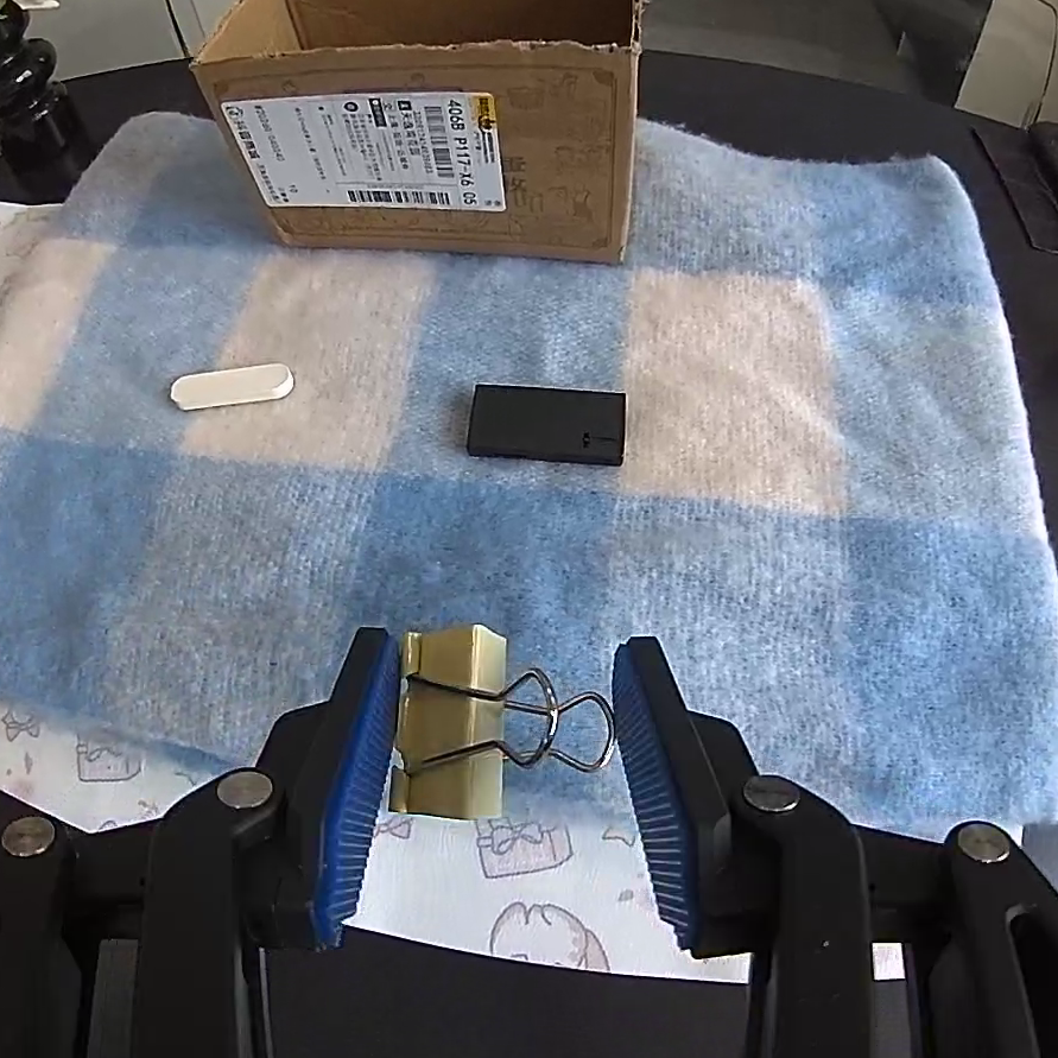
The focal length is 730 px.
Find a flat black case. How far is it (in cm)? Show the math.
Location: (549, 423)
Endpoints: (468, 419), (625, 430)
Span in the image = √((625 − 468)² + (430 − 419)²) = 157 px
Actual span ≈ 6.8 cm
Depth = focal length × actual span ÷ span in the image = 730 × 6.8 ÷ 157 = 31.6 cm
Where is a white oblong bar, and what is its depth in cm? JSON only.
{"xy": [232, 387], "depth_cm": 32.6}
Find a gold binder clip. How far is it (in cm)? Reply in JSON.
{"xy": [457, 720], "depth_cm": 12.1}
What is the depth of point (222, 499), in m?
0.308
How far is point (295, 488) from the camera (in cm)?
30.8
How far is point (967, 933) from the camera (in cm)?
5.2
